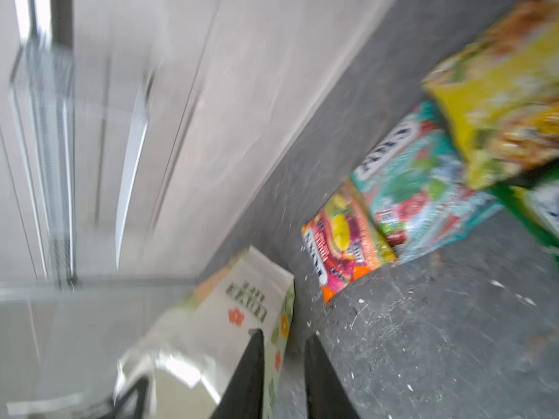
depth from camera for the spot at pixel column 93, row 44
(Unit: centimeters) Depth: 34.7 cm.
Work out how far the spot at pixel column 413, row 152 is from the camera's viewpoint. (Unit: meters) Roughly 0.275 m from the viewpoint.
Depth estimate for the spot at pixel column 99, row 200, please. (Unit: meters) 0.570 m, roughly.
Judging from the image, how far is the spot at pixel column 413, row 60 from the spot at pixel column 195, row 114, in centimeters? Estimated: 38.0 cm.
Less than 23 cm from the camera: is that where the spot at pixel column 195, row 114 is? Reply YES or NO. NO.
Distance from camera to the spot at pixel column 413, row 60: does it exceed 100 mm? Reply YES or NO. YES.
